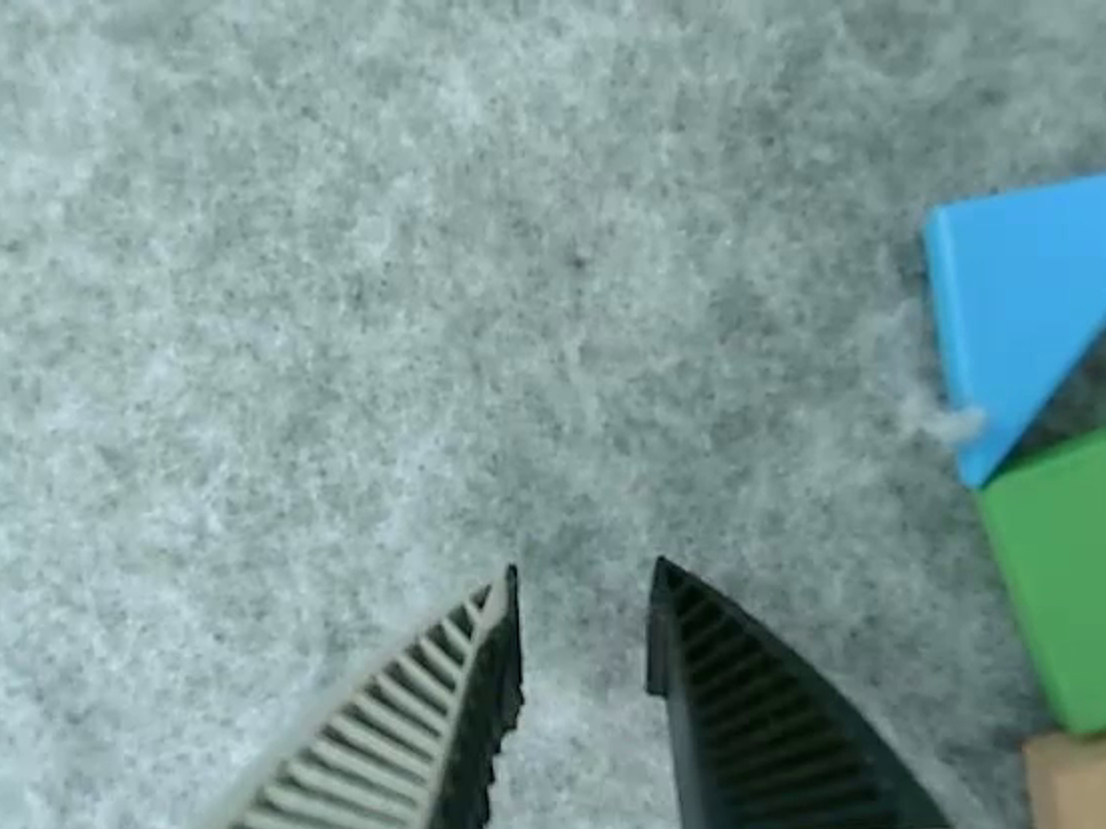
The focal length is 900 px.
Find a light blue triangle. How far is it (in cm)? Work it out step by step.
Location: (1042, 291)
Endpoints: (949, 205), (1104, 325)
Apparent size = sqrt((1104 - 949)**2 + (325 - 205)**2) = 196 px
True size ~ 2.3 cm
Distance from the camera = focal length * true size / apparent size = 900 * 2.3 / 196 = 10.6 cm
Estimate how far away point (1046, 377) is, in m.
0.11
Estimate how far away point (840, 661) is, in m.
0.13
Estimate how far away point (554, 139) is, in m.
0.12
